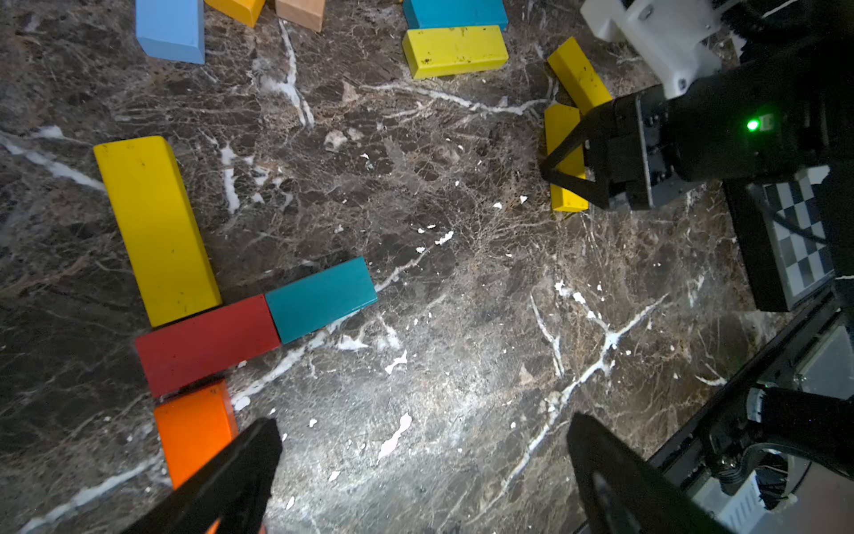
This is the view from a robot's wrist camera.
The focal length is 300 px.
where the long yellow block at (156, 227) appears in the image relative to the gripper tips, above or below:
above
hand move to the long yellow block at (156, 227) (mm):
left by 135, up by 32 and forward by 82
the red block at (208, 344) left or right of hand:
left
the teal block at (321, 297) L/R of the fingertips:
left
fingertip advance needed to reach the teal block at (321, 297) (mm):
88
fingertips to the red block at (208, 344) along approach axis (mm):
58
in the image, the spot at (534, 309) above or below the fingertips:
above
